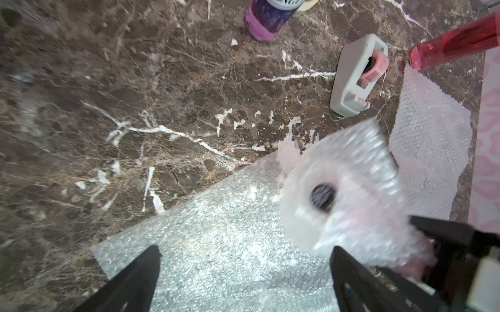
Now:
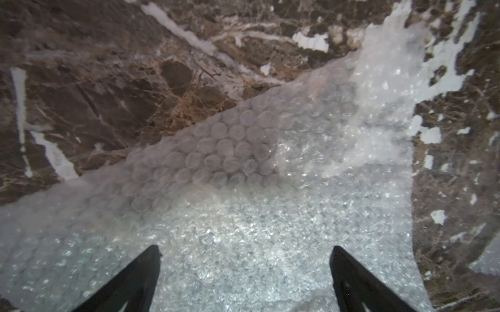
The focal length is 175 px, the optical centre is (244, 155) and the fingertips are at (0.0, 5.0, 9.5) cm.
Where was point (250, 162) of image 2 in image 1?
[240, 197]
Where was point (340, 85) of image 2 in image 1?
[272, 162]
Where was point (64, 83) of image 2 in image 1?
[167, 170]
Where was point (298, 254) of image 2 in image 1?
[267, 247]
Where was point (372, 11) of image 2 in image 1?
[279, 136]
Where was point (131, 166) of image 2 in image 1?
[187, 202]
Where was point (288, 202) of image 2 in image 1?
[258, 215]
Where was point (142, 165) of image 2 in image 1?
[193, 202]
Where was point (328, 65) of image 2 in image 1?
[266, 155]
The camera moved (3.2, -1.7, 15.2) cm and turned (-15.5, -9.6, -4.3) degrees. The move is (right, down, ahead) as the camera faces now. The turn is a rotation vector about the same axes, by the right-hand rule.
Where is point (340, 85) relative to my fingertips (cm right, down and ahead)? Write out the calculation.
Match in image 1: (272, 162)
Lens distortion: small
With the camera's turn undone = (272, 162) rotated by (15.5, 9.6, 4.3) degrees = (306, 117)
Parallax in x = 306 - 340 = -34 px
Pixels from centre = 306 - 244 = 62 px
Depth = (focal length * move right - pixels from centre * move ahead) / parallax = (175 * 3.2 - 62 * 15.2) / (-34) = (560 - 942.4) / (-34) = -382.4 / (-34) = 11.2 cm
Right of the camera ≈ 6.2 cm
Down from the camera ≈ -4.2 cm
Offset = (right, down, depth) - fingertips = (6.2, -4.2, 11.2) - (0.0, 5.0, 9.5) = (6.2, -9.2, 1.7) cm
If I closed now, would that point be between the fingertips? no
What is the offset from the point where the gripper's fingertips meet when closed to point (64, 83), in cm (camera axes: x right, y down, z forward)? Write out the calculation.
Match in image 1: (167, 170)
Lens distortion: small
With the camera's turn undone = (167, 170) rotated by (15.5, 9.6, 4.3) degrees = (200, 118)
Parallax in x = 200 - 64 = 136 px
Pixels from centre = 200 - 244 = -44 px
Depth = (focal length * move right - pixels from centre * move ahead) / parallax = (175 * 3.2 - (-44) * 15.2) / 136 = (560 - (-668.8)) / 136 = 1228.8 / 136 = 9.0 cm
Right of the camera ≈ -9.3 cm
Down from the camera ≈ -3.5 cm
Offset = (right, down, depth) - fingertips = (-9.3, -3.5, 9.0) - (0.0, 5.0, 9.5) = (-9.3, -8.5, -0.5) cm
If I closed now, would that point be between the fingertips? no
